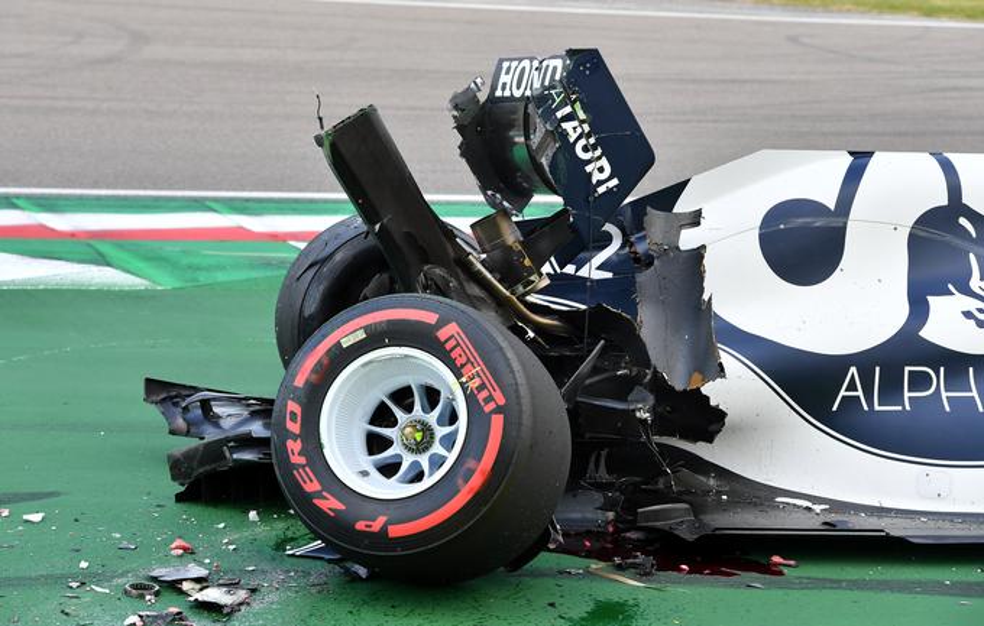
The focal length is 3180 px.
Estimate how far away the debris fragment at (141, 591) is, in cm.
879.7
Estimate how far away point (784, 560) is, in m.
9.617
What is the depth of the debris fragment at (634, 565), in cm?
936.7
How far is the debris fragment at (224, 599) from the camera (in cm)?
868.7
